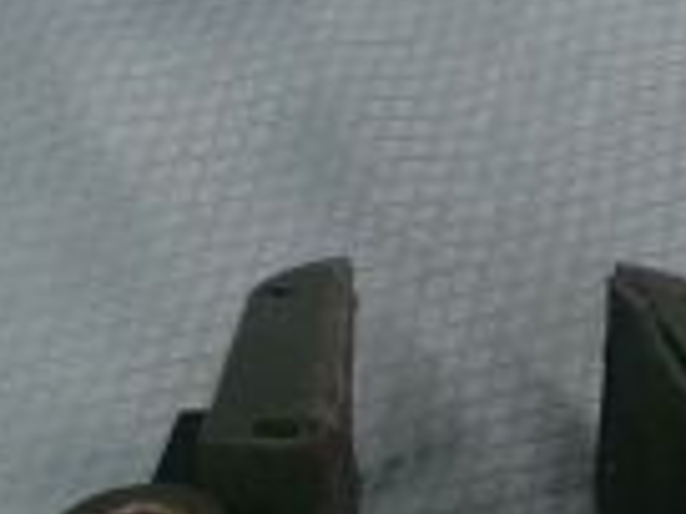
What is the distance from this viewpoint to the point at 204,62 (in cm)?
13.6

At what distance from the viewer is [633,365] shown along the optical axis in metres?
0.088

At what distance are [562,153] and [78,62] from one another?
0.059 meters

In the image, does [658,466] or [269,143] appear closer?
[658,466]

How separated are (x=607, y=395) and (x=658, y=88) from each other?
53 mm

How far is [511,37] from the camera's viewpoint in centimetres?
13.7

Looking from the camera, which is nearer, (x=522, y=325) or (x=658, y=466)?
(x=658, y=466)

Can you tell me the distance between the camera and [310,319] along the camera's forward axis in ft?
0.285

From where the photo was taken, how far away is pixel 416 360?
116 millimetres

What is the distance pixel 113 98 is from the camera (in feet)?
0.439

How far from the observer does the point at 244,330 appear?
8.6 cm

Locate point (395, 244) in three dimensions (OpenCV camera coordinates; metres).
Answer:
(0.006, -0.001, 0.123)

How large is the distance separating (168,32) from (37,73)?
1.7 cm

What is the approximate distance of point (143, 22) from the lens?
139 millimetres

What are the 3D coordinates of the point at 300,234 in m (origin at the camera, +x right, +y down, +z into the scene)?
(-0.005, -0.002, 0.124)

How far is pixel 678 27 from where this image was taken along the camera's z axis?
13.7cm

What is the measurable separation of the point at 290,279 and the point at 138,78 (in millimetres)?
51

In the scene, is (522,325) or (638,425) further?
(522,325)

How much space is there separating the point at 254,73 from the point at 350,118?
13 millimetres

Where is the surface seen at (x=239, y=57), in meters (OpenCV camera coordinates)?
(-0.012, -0.024, 0.136)
